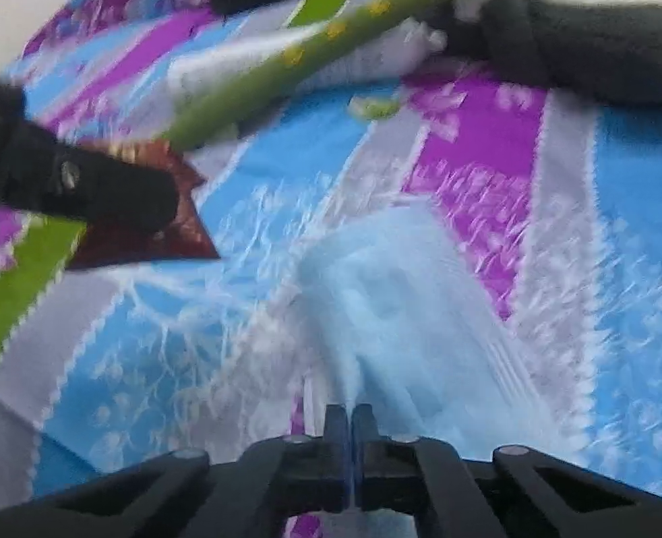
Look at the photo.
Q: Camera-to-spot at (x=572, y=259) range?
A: 22.9 centimeters
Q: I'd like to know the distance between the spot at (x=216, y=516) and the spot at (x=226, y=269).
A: 21.1 centimeters
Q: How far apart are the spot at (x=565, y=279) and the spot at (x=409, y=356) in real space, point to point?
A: 11.7 centimeters
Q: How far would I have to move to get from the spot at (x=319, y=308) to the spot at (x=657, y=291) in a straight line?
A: 15.5 centimeters
